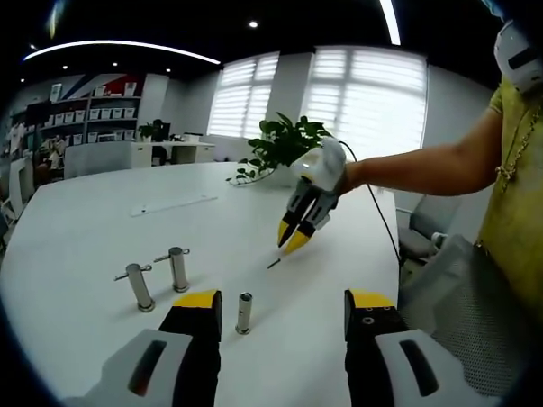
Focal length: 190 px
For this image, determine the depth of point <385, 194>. 1.39 metres.
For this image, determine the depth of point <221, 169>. 1.08 metres.
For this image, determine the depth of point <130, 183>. 0.61 metres.
